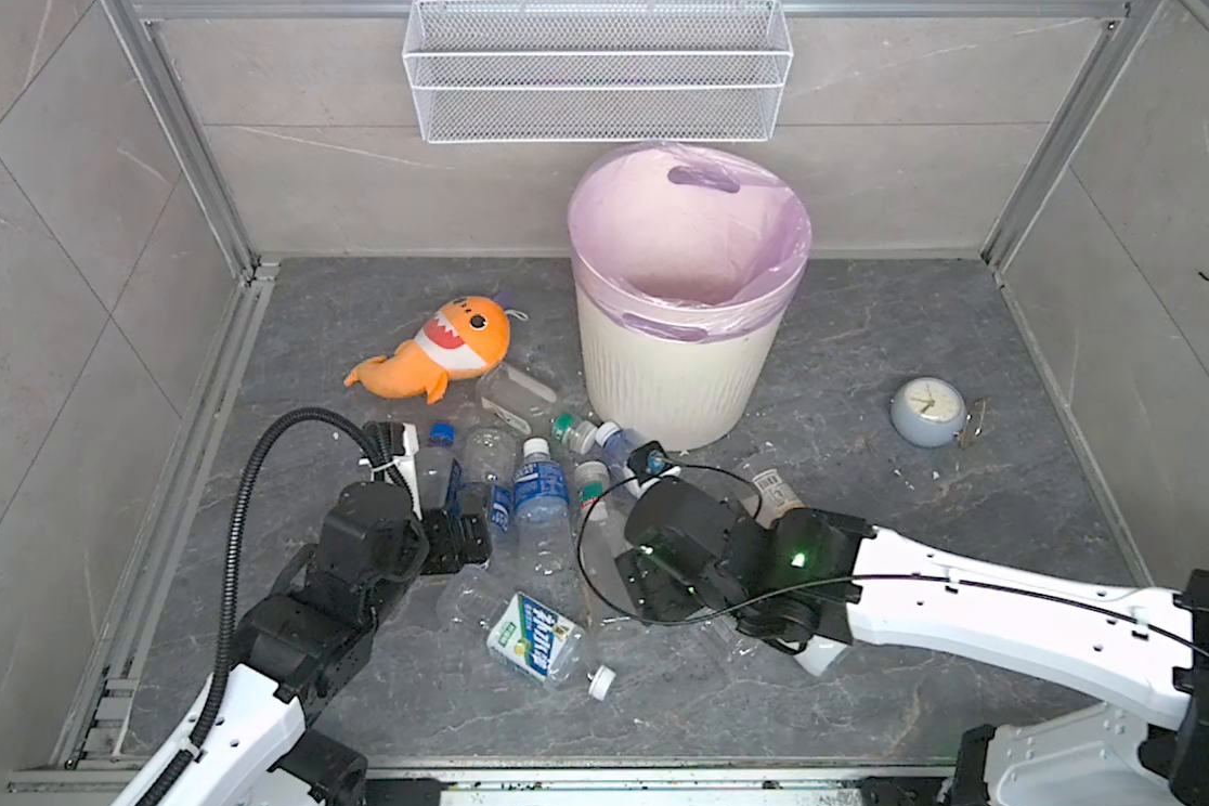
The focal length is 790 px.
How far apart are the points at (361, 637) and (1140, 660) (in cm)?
49.5
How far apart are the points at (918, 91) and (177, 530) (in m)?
1.10
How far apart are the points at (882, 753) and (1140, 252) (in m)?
0.68
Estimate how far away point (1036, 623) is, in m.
0.46
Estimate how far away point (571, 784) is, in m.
0.79
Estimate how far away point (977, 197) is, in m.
1.18
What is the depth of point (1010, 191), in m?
1.18
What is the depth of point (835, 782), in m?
0.79
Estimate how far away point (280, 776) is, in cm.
64.1
